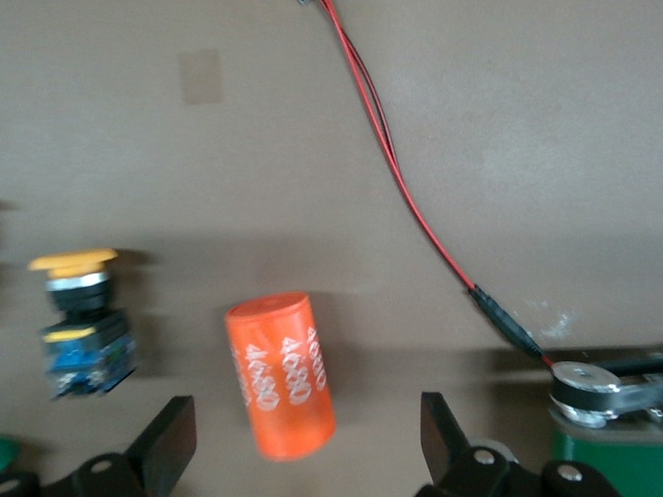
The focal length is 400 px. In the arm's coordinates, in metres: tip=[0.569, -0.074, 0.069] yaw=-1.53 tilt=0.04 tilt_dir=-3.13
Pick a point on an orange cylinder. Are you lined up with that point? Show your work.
Orange cylinder: pixel (282, 374)
Where the gripper would land: (315, 357)
Gap right in the image ≈ -0.017 m
Gap up in the image ≈ -0.005 m
Image right, in the arm's axes = (cos(yaw), sin(yaw)) = (cos(-1.53), sin(-1.53)) = (0.041, -0.999)
Image up, in the arm's axes = (-sin(yaw), cos(yaw)) = (0.999, 0.041)
Move = gap right · image right + gap up · image up = -0.017 · (0.041, -0.999) + (-0.005) · (0.999, 0.041) = (-0.006, 0.017) m
Goal = tip + move = (0.569, -0.074) + (-0.006, 0.017) = (0.563, -0.057) m
Distance to move = √((-0.006)² + 0.017²) = 0.018 m
Lined up (within 0.02 m)? 0.018 < 0.02, so yes
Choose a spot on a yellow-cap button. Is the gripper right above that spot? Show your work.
Yellow-cap button: pixel (81, 323)
Where the gripper would land: (315, 357)
Gap right in the image ≈ -0.126 m
Gap up in the image ≈ 0.020 m
Image right, in the arm's axes = (cos(yaw), sin(yaw)) = (cos(-1.53), sin(-1.53)) = (0.041, -0.999)
Image up, in the arm's axes = (-sin(yaw), cos(yaw)) = (0.999, 0.041)
Move = gap right · image right + gap up · image up = -0.126 · (0.041, -0.999) + 0.020 · (0.999, 0.041) = (0.015, 0.127) m
Goal = tip + move = (0.569, -0.074) + (0.015, 0.127) = (0.584, 0.053) m
Distance to move = √(0.015² + 0.127²) = 0.128 m
Lined up (within 0.02 m)? 0.128 ≥ 0.02, so no
